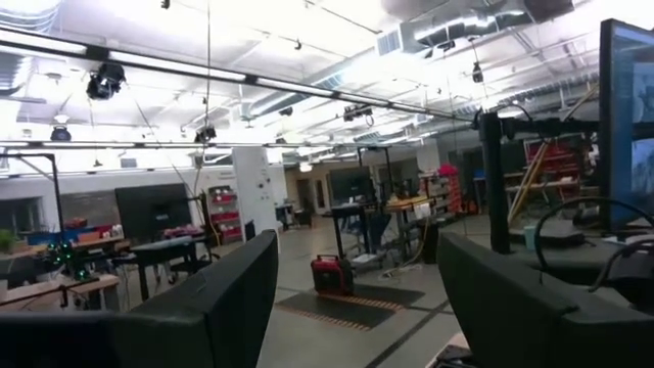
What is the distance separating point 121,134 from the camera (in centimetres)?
498.6

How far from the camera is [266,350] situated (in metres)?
2.707

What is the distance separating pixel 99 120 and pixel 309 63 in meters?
3.273

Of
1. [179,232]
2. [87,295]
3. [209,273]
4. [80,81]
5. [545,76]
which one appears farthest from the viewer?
[545,76]

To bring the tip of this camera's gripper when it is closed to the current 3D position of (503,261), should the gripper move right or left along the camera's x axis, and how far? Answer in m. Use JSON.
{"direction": "right", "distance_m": 0.033}

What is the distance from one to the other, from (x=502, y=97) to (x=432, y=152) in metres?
1.419

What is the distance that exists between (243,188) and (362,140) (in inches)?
86.85

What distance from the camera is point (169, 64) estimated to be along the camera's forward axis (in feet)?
11.154

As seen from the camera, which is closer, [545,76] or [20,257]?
[20,257]

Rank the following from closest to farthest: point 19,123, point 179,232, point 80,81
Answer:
1. point 179,232
2. point 80,81
3. point 19,123

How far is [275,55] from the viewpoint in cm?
428.0

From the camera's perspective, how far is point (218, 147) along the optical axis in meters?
5.382

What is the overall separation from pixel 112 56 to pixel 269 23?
1582mm

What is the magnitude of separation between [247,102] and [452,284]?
5715 mm

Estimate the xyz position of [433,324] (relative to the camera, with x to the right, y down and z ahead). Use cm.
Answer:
(84.5, 111.7, 267.6)

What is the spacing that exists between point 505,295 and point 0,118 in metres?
5.810

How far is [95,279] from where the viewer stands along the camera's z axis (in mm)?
2335

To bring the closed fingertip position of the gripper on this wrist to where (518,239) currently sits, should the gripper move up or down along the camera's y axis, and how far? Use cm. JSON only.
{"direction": "down", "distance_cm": 13.5}

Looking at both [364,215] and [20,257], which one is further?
[364,215]

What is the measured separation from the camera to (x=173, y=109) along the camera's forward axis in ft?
17.076

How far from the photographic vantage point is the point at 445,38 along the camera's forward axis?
3806mm

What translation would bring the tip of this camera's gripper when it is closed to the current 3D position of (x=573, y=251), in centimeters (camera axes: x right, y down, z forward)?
(61.0, 14.6, 72.2)

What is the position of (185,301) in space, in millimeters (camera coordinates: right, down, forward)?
(-27, 21, 62)

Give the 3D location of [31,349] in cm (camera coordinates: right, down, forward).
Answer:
(-3.2, 1.8, 3.6)

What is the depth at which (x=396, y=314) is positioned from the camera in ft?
9.772

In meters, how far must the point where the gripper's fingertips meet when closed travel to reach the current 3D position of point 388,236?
4.903

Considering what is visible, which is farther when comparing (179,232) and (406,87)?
(406,87)
